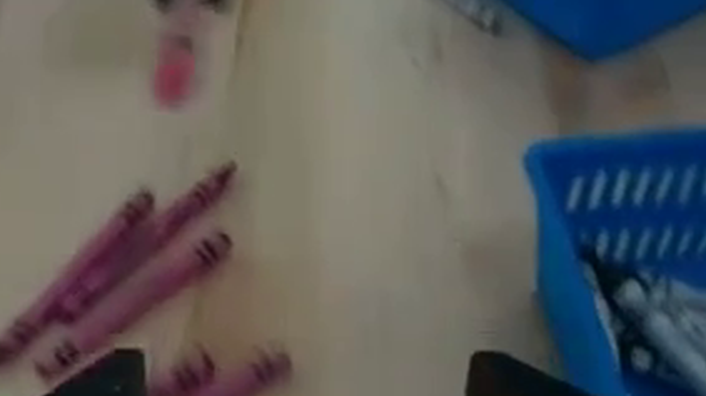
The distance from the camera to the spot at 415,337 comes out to 0.271 m.
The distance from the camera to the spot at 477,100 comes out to 0.349 m.
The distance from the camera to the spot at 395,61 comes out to 0.365 m.
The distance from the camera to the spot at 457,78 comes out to 0.358 m.
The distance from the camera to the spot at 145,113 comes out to 0.339 m.
